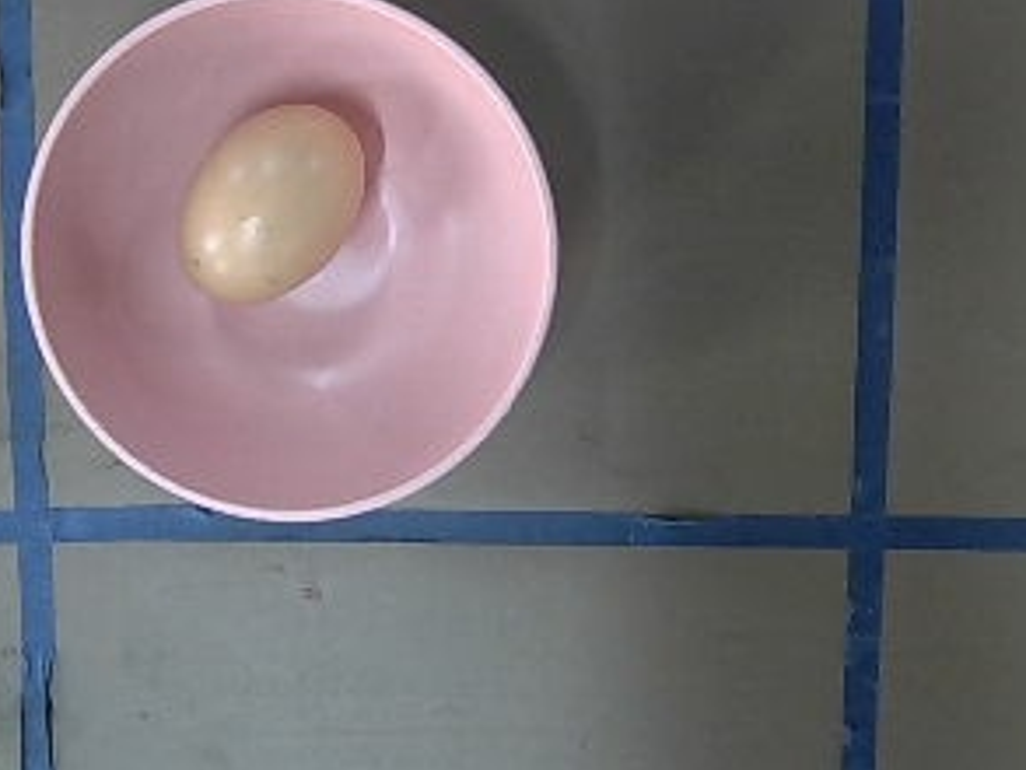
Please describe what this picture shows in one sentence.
The picture shows, from above, a pink bowl containing what appears to be an egg, resting on a grey surface marked with intersecting blue strips.
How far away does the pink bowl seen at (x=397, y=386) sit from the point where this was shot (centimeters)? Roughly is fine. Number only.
44
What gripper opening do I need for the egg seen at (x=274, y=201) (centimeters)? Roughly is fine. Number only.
6
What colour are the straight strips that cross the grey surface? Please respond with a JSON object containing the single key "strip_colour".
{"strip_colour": "blue"}
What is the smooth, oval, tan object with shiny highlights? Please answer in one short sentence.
It appears to be an egg.
